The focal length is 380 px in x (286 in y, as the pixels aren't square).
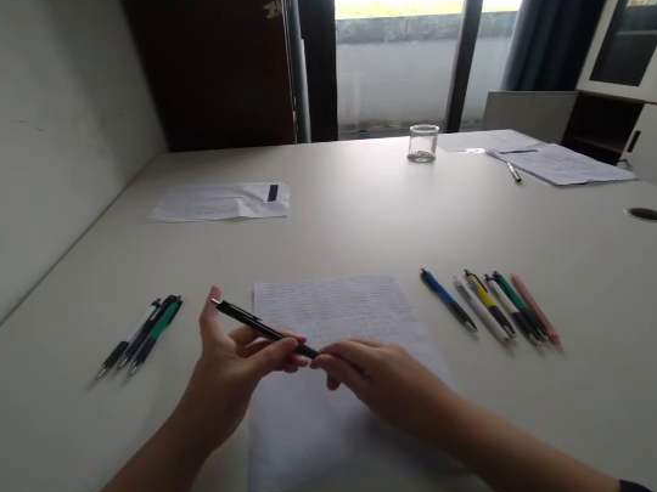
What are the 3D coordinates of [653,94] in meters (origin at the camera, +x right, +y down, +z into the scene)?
(1.340, -0.830, 1.497)

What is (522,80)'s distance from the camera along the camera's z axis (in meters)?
1.95

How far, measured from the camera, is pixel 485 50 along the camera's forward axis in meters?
2.07

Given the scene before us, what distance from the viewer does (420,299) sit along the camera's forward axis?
537mm

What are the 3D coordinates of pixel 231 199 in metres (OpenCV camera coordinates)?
(-0.217, -0.139, 0.823)

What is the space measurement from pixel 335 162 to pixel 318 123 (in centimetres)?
117.1

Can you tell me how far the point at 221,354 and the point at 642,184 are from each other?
92.7cm

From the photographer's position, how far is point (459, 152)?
40.98 inches

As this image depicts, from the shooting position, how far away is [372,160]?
1054mm

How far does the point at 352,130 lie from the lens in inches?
126.98

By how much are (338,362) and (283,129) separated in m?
1.22

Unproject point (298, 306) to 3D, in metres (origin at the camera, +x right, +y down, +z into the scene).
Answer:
(-0.042, 0.104, 0.537)

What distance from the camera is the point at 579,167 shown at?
0.91 metres

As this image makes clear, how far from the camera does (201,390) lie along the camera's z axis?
34.1 centimetres

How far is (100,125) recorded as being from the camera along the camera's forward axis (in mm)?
779
